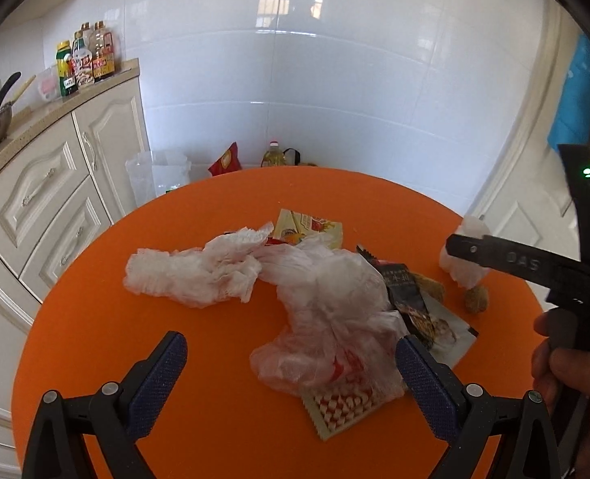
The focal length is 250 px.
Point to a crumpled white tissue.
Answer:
[196, 270]

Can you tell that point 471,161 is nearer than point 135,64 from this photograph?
No

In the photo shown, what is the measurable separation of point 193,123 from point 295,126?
0.428m

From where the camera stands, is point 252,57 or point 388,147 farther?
point 388,147

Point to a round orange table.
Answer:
[216,418]

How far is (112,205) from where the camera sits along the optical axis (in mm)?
754

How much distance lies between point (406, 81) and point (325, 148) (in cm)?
45.0

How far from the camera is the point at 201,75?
2.490ft

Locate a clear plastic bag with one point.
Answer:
[159,175]

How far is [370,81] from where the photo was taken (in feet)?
2.523

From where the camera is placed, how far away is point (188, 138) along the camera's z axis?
963 millimetres

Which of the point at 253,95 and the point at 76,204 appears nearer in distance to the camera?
the point at 76,204

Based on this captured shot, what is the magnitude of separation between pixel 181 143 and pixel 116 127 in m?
0.326

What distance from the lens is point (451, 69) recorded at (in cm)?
66.3

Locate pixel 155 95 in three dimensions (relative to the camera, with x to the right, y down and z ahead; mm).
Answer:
(-567, -607, 800)

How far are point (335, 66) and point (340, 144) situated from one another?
1.098 ft

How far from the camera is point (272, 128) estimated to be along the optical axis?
94.0 centimetres

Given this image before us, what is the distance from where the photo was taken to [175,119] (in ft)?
2.926

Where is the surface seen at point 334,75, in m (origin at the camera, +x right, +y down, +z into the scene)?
(0.149, -0.597, 0.767)

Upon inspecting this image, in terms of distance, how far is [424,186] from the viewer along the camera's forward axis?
1.093 meters
